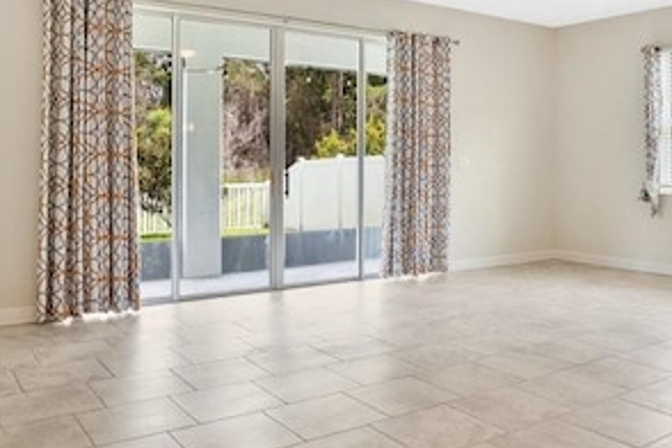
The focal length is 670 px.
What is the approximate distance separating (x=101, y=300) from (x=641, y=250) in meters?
5.29

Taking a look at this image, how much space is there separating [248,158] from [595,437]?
417 centimetres

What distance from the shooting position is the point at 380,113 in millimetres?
6765

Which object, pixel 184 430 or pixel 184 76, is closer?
pixel 184 430

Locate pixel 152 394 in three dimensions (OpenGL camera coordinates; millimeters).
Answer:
(-908, -849, -3610)

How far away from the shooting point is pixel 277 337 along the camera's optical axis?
4.68 metres

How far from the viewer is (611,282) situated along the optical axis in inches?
250

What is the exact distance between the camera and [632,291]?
5.88 metres

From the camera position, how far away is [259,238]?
6.67m

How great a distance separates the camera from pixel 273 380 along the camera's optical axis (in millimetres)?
3769

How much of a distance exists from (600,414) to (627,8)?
510 centimetres

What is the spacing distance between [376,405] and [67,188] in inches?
119

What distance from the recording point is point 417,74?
21.8 feet

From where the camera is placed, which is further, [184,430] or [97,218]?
[97,218]

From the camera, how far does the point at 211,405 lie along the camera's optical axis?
11.2 feet

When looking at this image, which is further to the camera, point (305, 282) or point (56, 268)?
point (305, 282)

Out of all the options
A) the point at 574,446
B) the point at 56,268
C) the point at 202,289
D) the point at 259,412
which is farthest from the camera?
the point at 202,289

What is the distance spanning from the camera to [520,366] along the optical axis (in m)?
3.85

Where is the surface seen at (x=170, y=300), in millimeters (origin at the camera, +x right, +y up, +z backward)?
(-1321, -607, -5751)

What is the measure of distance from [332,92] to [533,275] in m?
2.81

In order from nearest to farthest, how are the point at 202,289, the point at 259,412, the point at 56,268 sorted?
1. the point at 259,412
2. the point at 56,268
3. the point at 202,289

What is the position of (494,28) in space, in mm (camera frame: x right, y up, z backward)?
(1820, 2231, -7289)

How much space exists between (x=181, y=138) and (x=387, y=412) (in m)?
3.37
